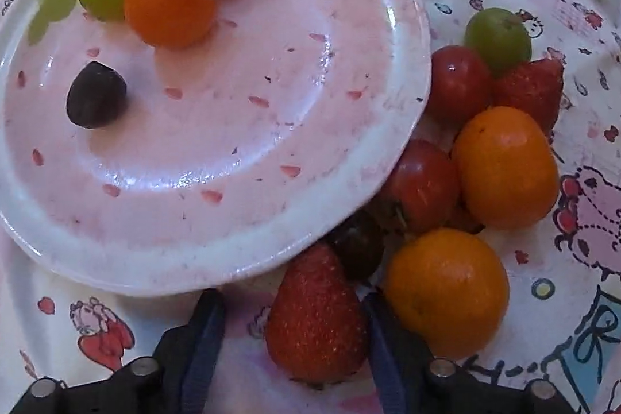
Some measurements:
How wide should I open the fingers to get around the strawberry at [316, 324] (centimetres)? Use a full sentence.

Width-wise, the strawberry at [316, 324] comes in at 3.0 cm.

distance camera the plate at [249, 138]
[centimetres] Use a full sentence.

In camera coordinates, the plate at [249, 138] has a depth of 13.2 cm.

Can you estimate how far the plate at [249, 138] is from the strawberry at [316, 324] (centimetres)? Use a full sentence.

From the strawberry at [316, 324] to the plate at [249, 138] it is 7.4 cm.

Work out how far the strawberry at [316, 324] is from the camera's viewpoint. [centimetres] Use a full sentence.

The camera sees the strawberry at [316, 324] at a depth of 9.6 cm.

